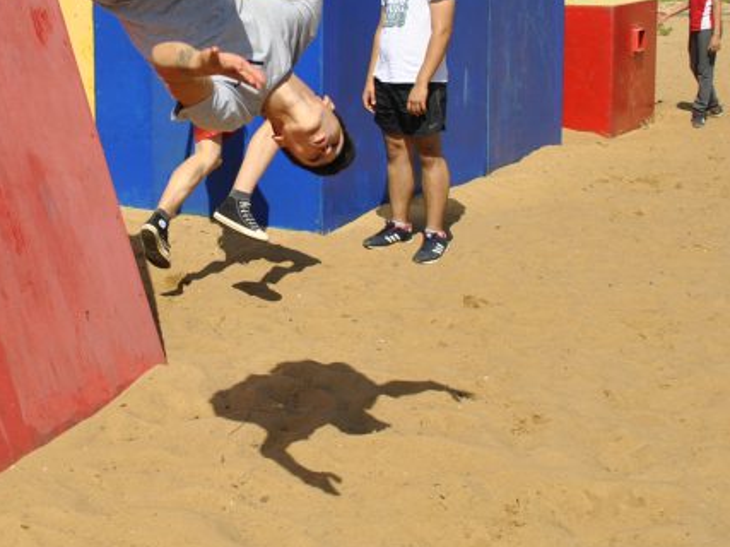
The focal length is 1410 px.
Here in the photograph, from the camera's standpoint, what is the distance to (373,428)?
553cm

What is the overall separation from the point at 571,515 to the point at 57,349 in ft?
6.32

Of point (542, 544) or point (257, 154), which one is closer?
point (542, 544)

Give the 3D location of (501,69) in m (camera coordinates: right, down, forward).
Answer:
(1.05, -1.58, 10.95)

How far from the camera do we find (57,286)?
17.4 ft

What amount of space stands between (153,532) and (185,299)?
2734mm

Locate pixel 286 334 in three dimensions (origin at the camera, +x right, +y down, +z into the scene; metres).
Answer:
(-0.37, 0.28, 6.61)

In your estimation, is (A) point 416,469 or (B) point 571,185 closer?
(A) point 416,469

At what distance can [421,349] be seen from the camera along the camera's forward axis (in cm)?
653

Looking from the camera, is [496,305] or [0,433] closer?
[0,433]

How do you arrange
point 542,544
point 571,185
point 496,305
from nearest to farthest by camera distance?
point 542,544
point 496,305
point 571,185

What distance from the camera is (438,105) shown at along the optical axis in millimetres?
8299

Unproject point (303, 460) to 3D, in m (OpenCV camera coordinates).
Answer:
(-0.23, 0.67, 5.19)

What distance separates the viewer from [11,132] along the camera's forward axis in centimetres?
525

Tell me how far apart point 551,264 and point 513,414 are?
8.42 ft

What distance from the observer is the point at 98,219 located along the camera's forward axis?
18.4 ft

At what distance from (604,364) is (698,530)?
173 cm

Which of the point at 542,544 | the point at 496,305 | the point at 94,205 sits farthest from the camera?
the point at 496,305

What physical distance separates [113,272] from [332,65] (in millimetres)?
3178

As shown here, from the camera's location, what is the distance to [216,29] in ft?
16.2

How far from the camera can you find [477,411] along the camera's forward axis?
18.9ft

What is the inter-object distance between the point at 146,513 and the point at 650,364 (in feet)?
8.99

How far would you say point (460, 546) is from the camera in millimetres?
4614
